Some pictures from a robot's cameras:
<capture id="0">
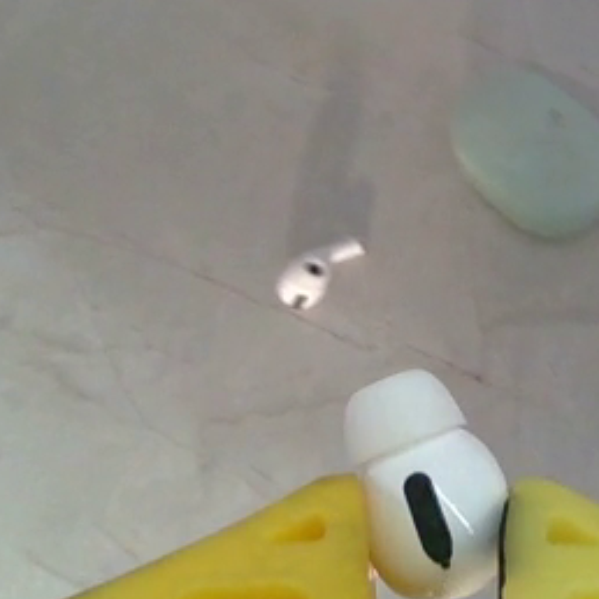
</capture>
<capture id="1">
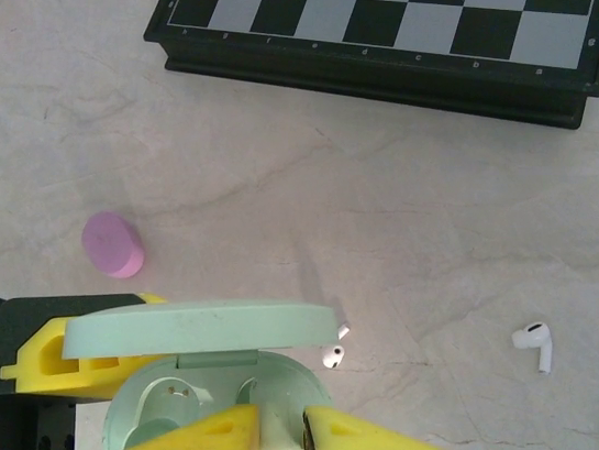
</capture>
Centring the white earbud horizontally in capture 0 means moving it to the left.
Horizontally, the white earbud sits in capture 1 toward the right.
